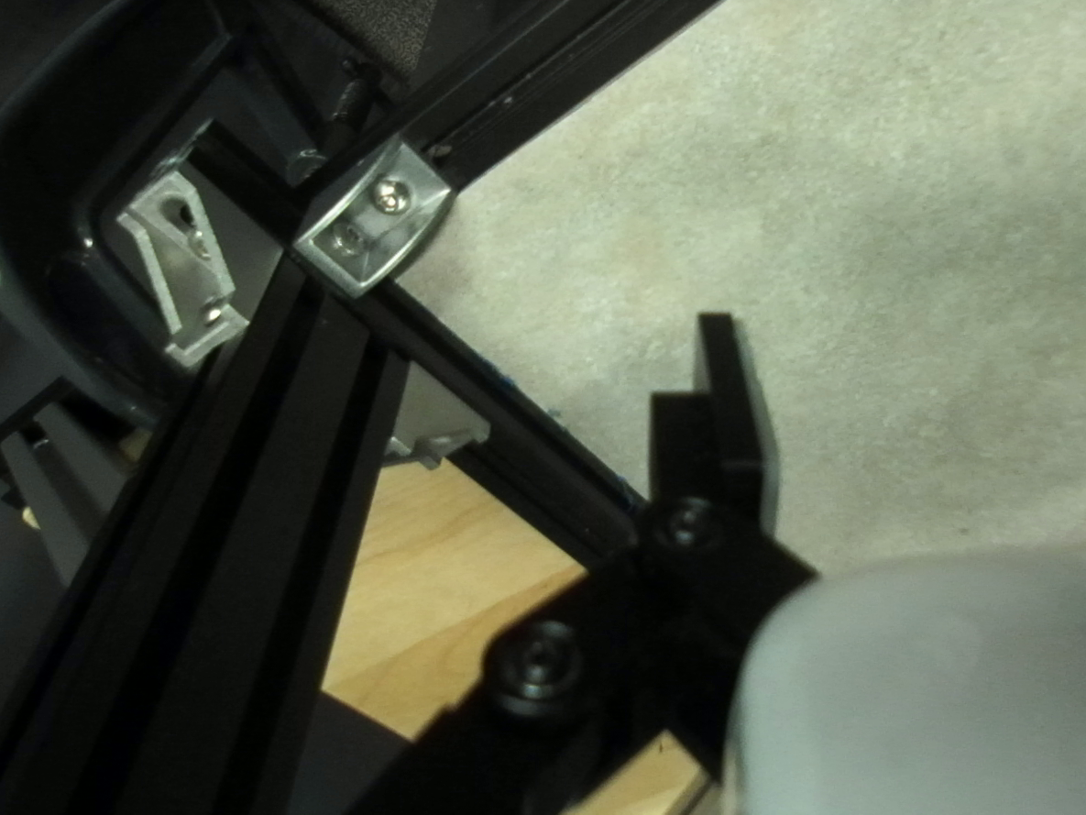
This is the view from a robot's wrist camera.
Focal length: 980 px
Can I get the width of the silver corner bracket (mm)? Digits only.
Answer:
20
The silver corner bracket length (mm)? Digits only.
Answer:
35
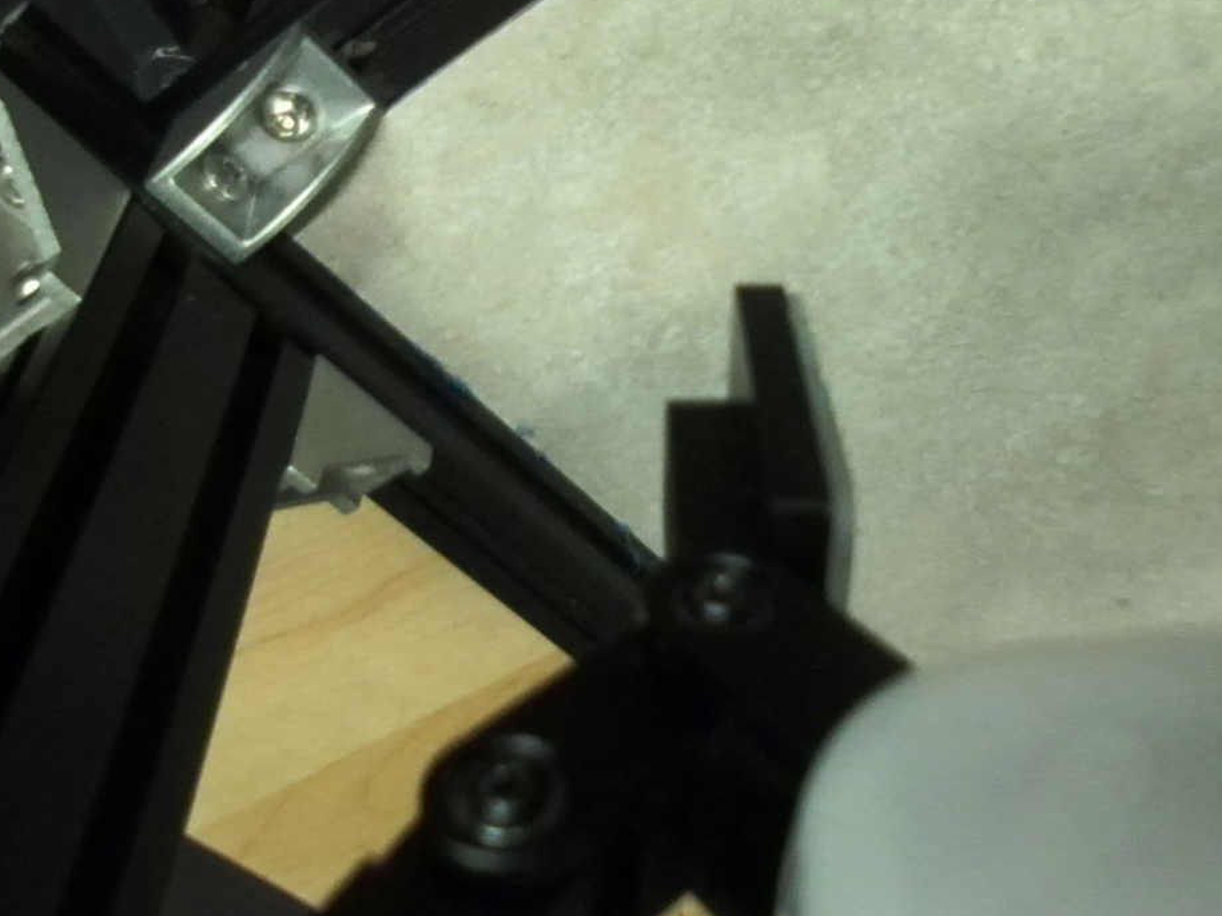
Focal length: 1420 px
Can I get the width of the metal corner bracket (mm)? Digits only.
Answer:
20
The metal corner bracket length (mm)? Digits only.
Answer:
35
